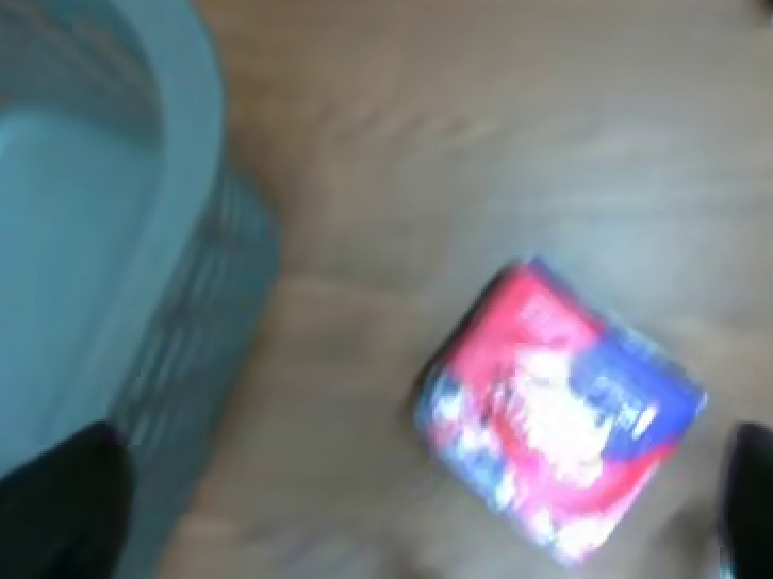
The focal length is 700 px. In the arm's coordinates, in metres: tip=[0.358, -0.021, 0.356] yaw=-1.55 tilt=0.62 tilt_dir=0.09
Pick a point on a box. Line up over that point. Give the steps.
Box: at (563, 407)
Where the gripper would land: (438, 359)
Gap right in the picture ≈ 0.071 m
Gap up in the picture ≈ -0.024 m
Picture right, in the arm's axes = (cos(yaw), sin(yaw)) = (cos(-1.55), sin(-1.55)) = (0.021, -1.000)
Picture up, in the arm's axes = (-sin(yaw), cos(yaw)) = (1.000, 0.021)
Move = gap right × picture right + gap up × picture up = 0.071 × (0.021, -1.000) + (-0.024) × (1.000, 0.021) = (-0.023, -0.072) m
Goal = tip + move = (0.358, -0.021) + (-0.023, -0.072) = (0.335, -0.093) m
Distance to move = √((-0.023)² + (-0.072)²) = 0.076 m
Already lined up (within 0.02 m)? 0.076 ≥ 0.02, so no
